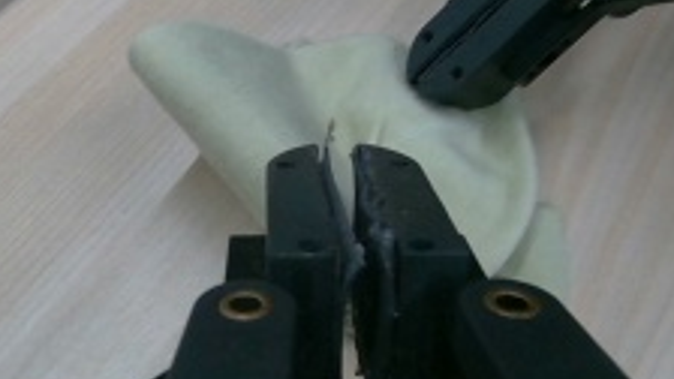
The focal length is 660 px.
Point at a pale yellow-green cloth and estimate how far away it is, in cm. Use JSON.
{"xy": [257, 100], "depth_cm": 12.9}
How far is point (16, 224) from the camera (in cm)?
17.2
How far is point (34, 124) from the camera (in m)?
0.186
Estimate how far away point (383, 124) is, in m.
0.157
